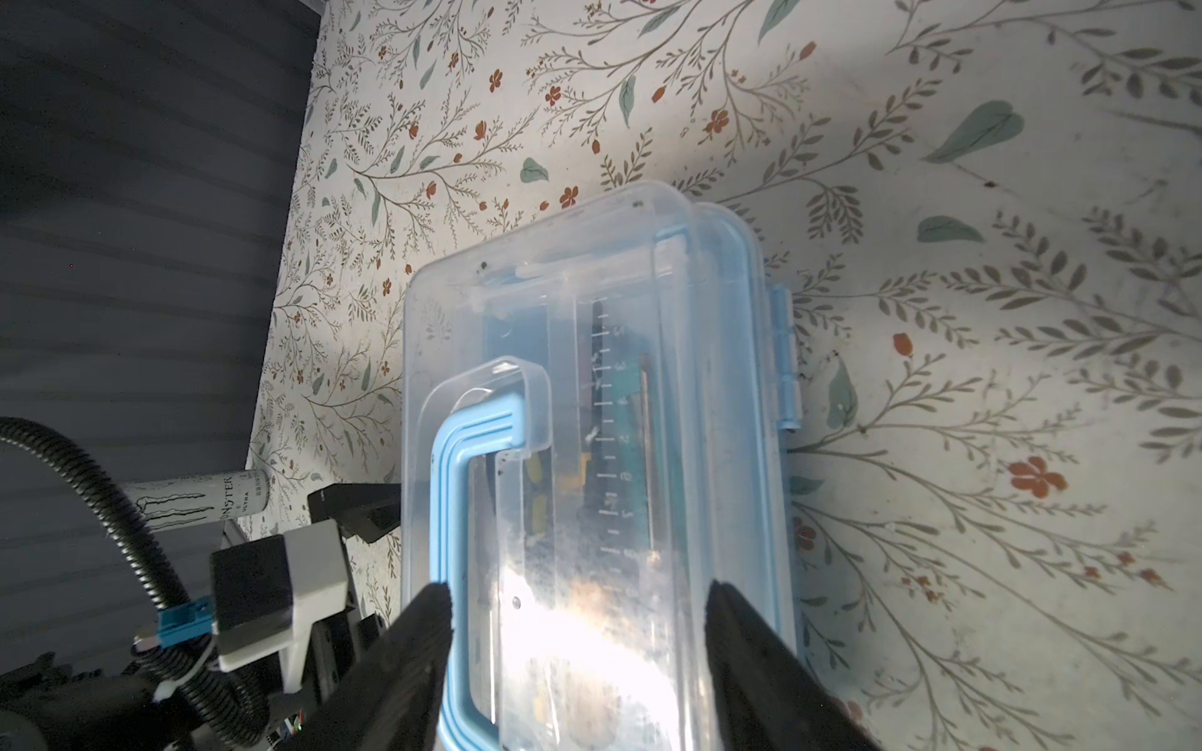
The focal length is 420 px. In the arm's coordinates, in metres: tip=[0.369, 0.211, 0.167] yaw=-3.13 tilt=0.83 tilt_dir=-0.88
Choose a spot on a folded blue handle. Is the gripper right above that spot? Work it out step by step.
Folded blue handle: at (456, 468)
Where the gripper would land: (745, 504)
Gap right in the picture ≈ -0.075 m
Gap up in the picture ≈ 0.024 m
Picture right, in the arm's axes = (cos(yaw), sin(yaw)) = (cos(-3.13), sin(-3.13)) = (-1.000, -0.012)
Picture up, in the arm's axes = (-sin(yaw), cos(yaw)) = (0.012, -1.000)
Move = gap right * picture right + gap up * picture up = -0.075 * (-1.000, -0.012) + 0.024 * (0.012, -1.000) = (0.075, -0.023) m
Goal = tip + move = (0.369, 0.211) + (0.075, -0.023) = (0.444, 0.188) m
Length of the move = sqrt(0.075^2 + (-0.023)^2) = 0.078 m
Lined up (within 0.02 m)? 0.078 >= 0.02, so no
